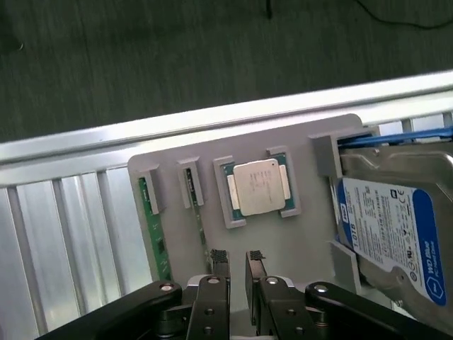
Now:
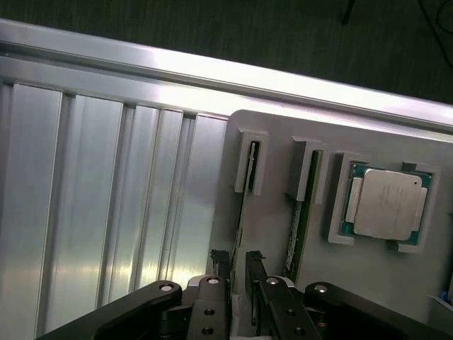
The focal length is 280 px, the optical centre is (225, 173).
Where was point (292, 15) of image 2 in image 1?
[221, 28]
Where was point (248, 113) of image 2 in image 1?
[139, 156]
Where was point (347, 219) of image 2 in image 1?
[234, 208]
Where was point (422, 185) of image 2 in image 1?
[280, 164]
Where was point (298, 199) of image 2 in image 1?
[186, 207]
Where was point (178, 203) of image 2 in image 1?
[116, 237]
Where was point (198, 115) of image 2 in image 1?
[107, 169]
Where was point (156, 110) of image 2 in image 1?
[77, 177]
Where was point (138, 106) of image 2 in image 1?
[62, 178]
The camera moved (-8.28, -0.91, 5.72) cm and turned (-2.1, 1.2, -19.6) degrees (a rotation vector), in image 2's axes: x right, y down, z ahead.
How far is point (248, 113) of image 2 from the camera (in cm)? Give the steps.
Match in image 1: (139, 156)
Lens distortion: small
Without the rotation = (139, 156) rotated by (2.1, -1.2, 19.6) degrees = (145, 117)
Shift in x = 145 − 248 = -103 px
Pixels from centre = 145 − 225 = -80 px
Depth = (focal length × move right − pixels from centre × move ahead) / shift = (280 × (-8.28) − (-80) × 5.72) / (-103) = (-2318.4 − (-457.6)) / (-103) = -1860.8 / (-103) = 18.1 cm
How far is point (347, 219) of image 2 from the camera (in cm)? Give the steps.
Match in image 1: (234, 208)
Lens distortion: small
Without the rotation = (234, 208) rotated by (2.1, -1.2, 19.6) degrees = (218, 198)
Shift in x = 218 − 347 = -129 px
Pixels from centre = 218 − 225 = -7 px
Depth = (focal length × move right − pixels from centre × move ahead) / shift = (280 × (-8.28) − (-7) × 5.72) / (-129) = (-2318.4 − (-40.04)) / (-129) = -2278.36 / (-129) = 17.7 cm
